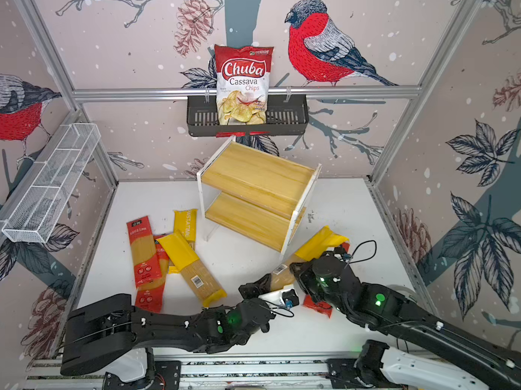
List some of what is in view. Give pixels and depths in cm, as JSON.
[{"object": "aluminium base rail", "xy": [294, 387], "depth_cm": 73.2}, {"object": "wooden two-tier shelf rack", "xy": [258, 195], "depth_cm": 73.7}, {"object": "Chuba cassava chips bag", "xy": [243, 73], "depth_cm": 85.2}, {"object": "black wire hanging basket", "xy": [283, 117], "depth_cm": 108.5}, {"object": "horizontal aluminium frame bar", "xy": [270, 90], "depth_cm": 89.1}]
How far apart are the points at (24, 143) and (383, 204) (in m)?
1.335
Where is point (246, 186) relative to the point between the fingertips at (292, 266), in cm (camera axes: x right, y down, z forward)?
-12.8, -22.3, -0.2
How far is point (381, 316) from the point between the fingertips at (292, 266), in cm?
28.1
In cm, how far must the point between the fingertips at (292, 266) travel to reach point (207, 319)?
29.2
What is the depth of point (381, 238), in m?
1.058
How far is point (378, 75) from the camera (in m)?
0.929
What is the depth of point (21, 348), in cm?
74.0
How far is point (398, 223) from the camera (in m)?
1.115
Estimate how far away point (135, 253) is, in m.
0.972
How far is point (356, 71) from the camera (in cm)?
92.5
